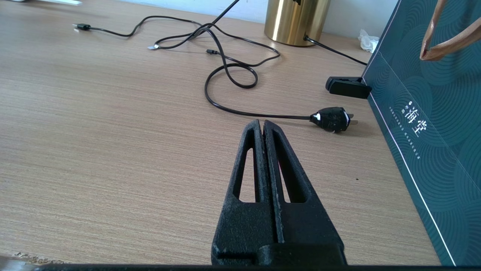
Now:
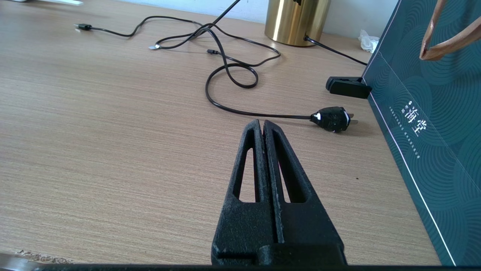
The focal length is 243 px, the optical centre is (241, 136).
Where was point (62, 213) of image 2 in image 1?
[60, 215]
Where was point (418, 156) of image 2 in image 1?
[418, 157]
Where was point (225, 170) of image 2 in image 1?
[224, 171]
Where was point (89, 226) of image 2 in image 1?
[87, 228]
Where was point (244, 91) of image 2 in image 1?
[244, 91]
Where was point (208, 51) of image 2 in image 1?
[207, 51]
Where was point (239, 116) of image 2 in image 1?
[238, 116]
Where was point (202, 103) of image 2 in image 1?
[201, 103]
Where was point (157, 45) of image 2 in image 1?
[156, 45]
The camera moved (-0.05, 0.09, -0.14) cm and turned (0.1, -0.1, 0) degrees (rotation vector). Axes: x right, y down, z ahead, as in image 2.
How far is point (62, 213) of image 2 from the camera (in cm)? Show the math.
Same point in image 1: (60, 215)
Lens distortion: small
With the camera's turn undone = (60, 215) rotated by (-0.1, 0.1, 0) degrees = (61, 215)
Shift in y = 215 - 213 = 2 px, too small to triangulate
Depth ≈ 19.3 cm
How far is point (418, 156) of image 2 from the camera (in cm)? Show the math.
Same point in image 1: (418, 157)
Lens distortion: small
With the camera's turn undone = (418, 157) rotated by (-0.1, 0.1, 0) degrees = (419, 157)
Shift in x = 419 - 418 = 1 px, too small to triangulate
Depth ≈ 25.0 cm
